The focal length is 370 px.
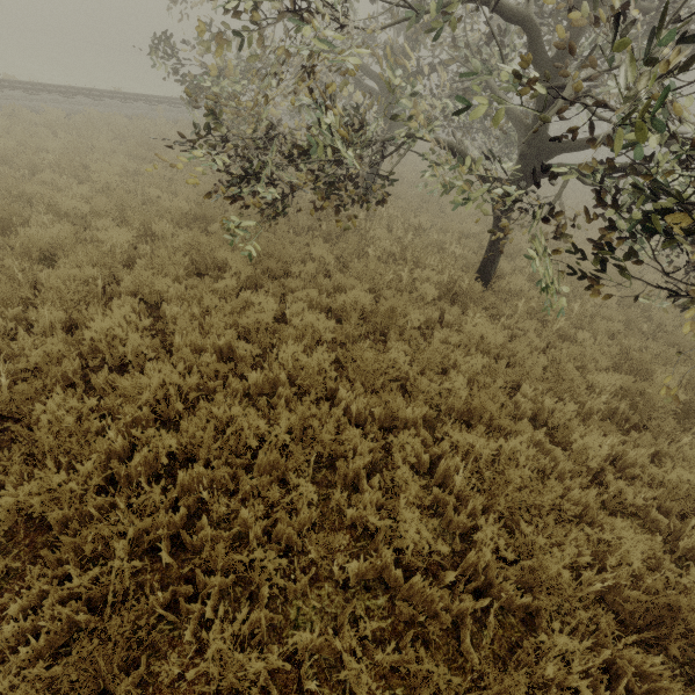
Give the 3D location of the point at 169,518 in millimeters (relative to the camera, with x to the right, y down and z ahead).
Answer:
(-1528, 1463, 3184)

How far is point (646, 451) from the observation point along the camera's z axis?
16.2 ft

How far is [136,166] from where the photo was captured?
36.0 feet

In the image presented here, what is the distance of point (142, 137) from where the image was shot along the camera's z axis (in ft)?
42.7

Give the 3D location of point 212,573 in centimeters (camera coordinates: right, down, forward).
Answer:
(-116, 194, 319)

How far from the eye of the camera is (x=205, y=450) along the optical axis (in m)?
3.79

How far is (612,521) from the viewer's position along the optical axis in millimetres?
3940

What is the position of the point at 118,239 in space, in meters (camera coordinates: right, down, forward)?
(-4.11, -1.94, 6.59)

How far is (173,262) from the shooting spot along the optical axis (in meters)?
6.73

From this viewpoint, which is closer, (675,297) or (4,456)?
(4,456)

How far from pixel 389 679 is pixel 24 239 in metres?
8.09

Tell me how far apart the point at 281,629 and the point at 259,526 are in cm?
79

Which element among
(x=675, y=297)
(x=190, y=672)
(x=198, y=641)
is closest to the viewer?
(x=190, y=672)

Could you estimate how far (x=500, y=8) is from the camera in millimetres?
4909

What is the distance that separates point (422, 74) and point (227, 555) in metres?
11.1

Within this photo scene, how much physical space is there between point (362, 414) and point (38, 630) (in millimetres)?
3399

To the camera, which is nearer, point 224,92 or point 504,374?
point 504,374

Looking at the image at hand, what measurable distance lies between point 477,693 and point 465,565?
878 millimetres

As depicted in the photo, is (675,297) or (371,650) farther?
(675,297)

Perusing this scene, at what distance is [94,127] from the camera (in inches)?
540

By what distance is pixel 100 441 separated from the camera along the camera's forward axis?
3825mm

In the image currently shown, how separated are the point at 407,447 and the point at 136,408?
9.79ft

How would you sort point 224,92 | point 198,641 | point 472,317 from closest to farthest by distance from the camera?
point 198,641
point 472,317
point 224,92
